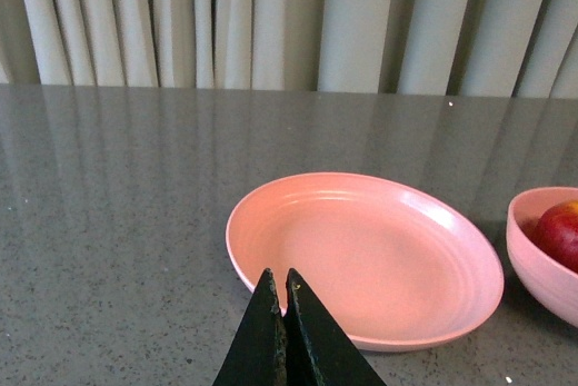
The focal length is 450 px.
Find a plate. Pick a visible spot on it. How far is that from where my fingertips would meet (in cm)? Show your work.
Where the fingertips would meet: pixel (269, 275), depth ≈ 10.2 cm
Plate: pixel (400, 267), depth ≈ 34.0 cm
Ahead = object depth − fingertip depth = 34.0 − 10.2 = 23.8 cm
Right of the fingertips ≈ 12.1 cm
Down from the fingertips ≈ 4.4 cm
Total distance = √(ahead² + right² + down²) = √(23.8² + 12.1² + 4.4²) = 27.1 cm
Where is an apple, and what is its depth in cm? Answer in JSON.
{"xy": [560, 228], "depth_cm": 30.0}
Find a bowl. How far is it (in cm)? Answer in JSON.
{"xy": [558, 287], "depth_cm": 26.7}
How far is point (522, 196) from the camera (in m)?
0.335
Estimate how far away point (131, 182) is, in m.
0.448
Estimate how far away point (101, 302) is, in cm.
30.6
